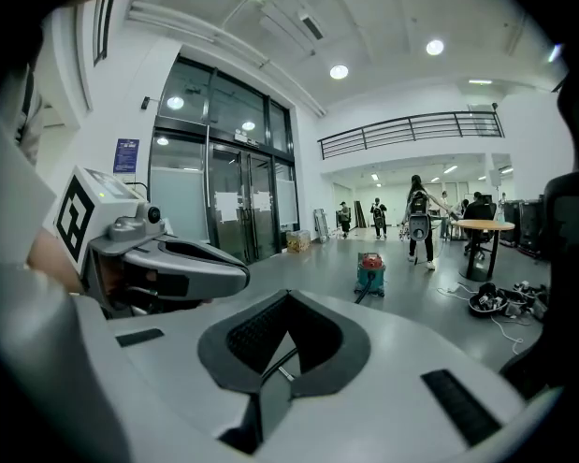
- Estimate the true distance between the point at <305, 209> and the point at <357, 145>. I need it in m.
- 2.866m.
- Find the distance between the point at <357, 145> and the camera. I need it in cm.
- 399.9cm.
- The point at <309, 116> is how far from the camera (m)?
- 4.270m.
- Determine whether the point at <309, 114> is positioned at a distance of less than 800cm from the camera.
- Yes.
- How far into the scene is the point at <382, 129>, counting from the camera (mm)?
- 3382mm.
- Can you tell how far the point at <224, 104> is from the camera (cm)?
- 231.9cm.
